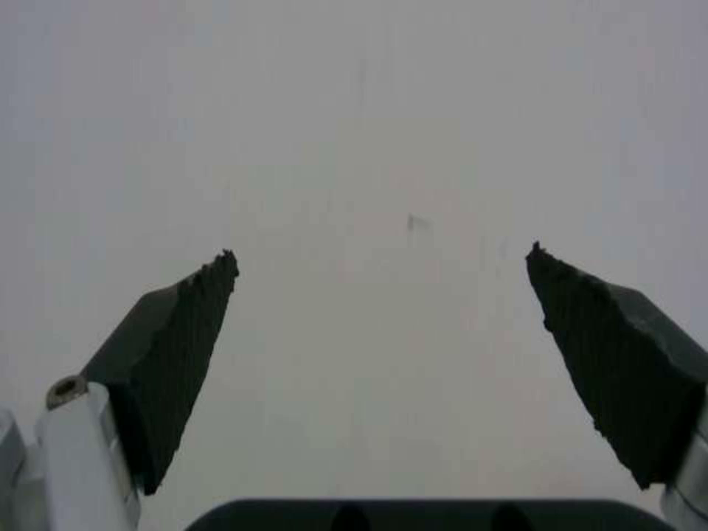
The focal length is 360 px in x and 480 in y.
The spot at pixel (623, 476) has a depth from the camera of 319 mm.
